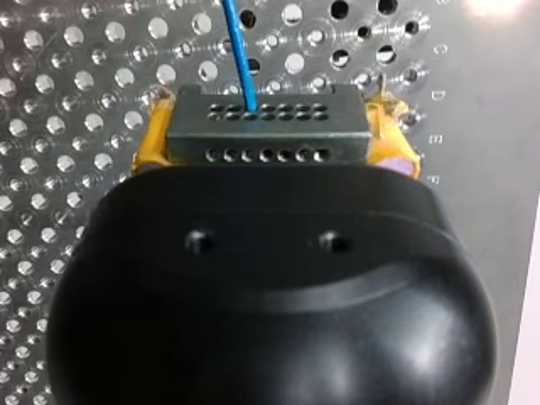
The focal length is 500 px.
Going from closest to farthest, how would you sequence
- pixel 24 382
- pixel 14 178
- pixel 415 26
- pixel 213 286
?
1. pixel 213 286
2. pixel 415 26
3. pixel 14 178
4. pixel 24 382

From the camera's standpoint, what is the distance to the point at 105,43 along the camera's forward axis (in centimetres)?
23.3

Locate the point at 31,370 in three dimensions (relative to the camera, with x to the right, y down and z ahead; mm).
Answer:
(-153, 108, 318)

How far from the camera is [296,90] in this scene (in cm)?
23.7

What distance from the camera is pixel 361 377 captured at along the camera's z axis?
67 millimetres

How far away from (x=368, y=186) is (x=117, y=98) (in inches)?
7.36

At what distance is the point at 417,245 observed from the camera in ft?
0.253

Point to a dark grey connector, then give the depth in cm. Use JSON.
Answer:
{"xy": [269, 127], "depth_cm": 12.1}

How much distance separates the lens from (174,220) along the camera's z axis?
0.081 metres

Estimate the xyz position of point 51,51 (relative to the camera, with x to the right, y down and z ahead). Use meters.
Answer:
(-0.103, -0.071, 0.236)

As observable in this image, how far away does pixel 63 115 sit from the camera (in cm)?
24.9

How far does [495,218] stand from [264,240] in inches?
8.39

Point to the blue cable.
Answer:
(238,46)

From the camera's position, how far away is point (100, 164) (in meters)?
0.259

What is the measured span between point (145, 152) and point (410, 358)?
0.080 metres

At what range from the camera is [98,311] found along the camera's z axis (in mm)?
73

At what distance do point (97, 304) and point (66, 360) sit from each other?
0.037ft

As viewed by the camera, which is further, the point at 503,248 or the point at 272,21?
the point at 503,248

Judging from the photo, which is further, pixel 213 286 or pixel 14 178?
pixel 14 178
